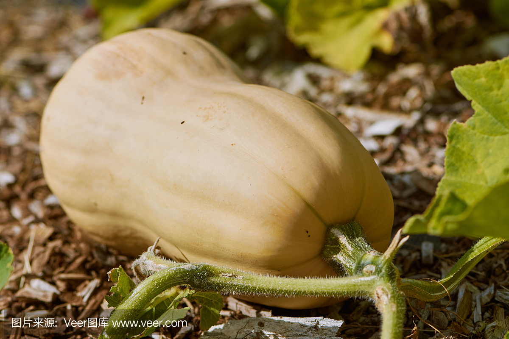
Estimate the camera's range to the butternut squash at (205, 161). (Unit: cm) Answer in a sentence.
The z-distance from the camera to the butternut squash at (205, 161) is 32.1 cm.
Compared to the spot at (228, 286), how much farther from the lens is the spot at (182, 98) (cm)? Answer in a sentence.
From the viewpoint, the spot at (182, 98) is farther than the spot at (228, 286) by approximately 5.6 cm.
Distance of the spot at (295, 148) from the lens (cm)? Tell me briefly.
The spot at (295, 148) is at a depth of 31.7 cm.
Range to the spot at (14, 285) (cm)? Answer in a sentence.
The photo places the spot at (14, 285) at a depth of 38.3 cm.
